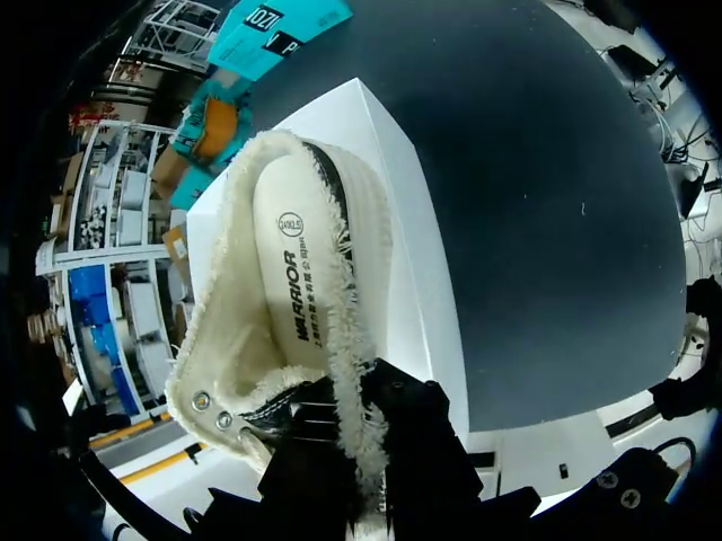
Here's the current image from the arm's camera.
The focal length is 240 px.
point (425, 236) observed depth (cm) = 18.2
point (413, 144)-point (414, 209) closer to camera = point (414, 209)
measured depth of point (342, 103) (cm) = 14.5
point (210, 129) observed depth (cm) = 104.1
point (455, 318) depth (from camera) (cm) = 23.6
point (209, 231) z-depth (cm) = 29.3
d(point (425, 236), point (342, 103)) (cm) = 12.4
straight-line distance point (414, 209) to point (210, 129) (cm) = 160.7
